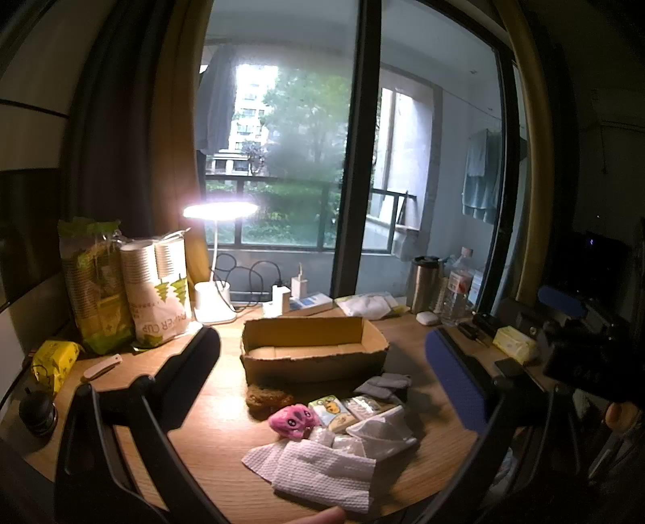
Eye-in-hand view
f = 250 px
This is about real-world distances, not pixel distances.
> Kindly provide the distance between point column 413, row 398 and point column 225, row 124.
32.5 inches.
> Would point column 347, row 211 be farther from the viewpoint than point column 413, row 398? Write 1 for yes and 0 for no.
1
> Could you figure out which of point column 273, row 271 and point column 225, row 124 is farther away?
Point column 273, row 271.
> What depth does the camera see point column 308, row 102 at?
26.5 inches.
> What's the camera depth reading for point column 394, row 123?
46.0 inches.
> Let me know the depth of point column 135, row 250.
14.0 inches.
